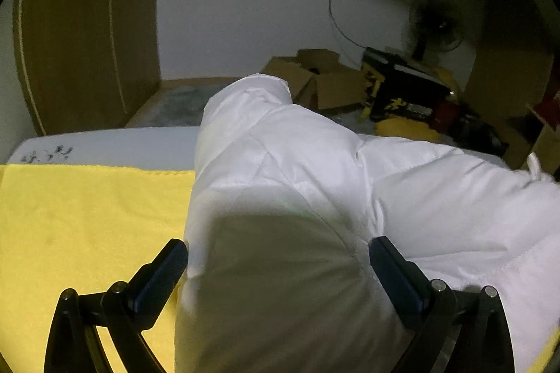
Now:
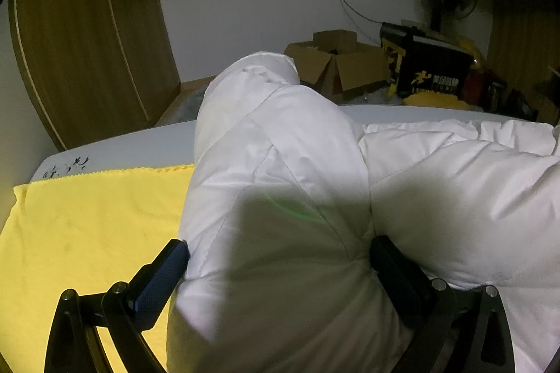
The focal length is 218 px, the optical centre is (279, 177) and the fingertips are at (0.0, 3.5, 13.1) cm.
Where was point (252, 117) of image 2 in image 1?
[252, 132]
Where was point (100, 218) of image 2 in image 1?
[86, 212]
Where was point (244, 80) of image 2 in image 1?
[245, 100]
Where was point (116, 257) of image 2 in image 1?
[104, 254]
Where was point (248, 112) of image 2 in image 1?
[248, 128]
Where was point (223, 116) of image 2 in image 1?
[226, 130]
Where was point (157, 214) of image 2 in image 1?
[146, 214]
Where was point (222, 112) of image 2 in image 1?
[225, 127]
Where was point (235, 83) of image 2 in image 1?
[237, 103]
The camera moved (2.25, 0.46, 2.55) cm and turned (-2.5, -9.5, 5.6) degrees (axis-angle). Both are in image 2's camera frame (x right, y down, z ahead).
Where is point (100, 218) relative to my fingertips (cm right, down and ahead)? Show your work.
Match in image 1: (86, 212)
Lens distortion: too large to triangulate
Estimated depth ~ 19.4 cm
Right of the camera ~ -21.6 cm
Down from the camera ~ 5.0 cm
From the fingertips = (right, down, depth) - fingertips = (-21.6, 5.0, 19.4) - (0.0, 3.5, 13.1) = (-21.6, 1.5, 6.3) cm
Between the fingers? no
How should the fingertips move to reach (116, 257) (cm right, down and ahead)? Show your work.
Match in image 1: (104, 254)
Lens distortion: noticeable, but triangulation still works here
With the camera's turn undone = (104, 254) rotated by (2.5, 9.5, -5.6) degrees = (165, 249)
Parallax in x = 165 - 116 = 49 px
Pixels from centre = 165 - 279 = -114 px
Depth = (focal length * move right - pixels from centre * move ahead) / parallax = (218 * 2.25 - (-114) * 2.55) / 49 = (490.5 - (-290.7)) / 49 = 781.2 / 49 = 15.9 cm
Right of the camera ~ -16.0 cm
Down from the camera ~ 7.9 cm
From the fingertips = (right, down, depth) - fingertips = (-16.0, 7.9, 15.9) - (0.0, 3.5, 13.1) = (-16.0, 4.4, 2.8) cm
Between the fingers? no
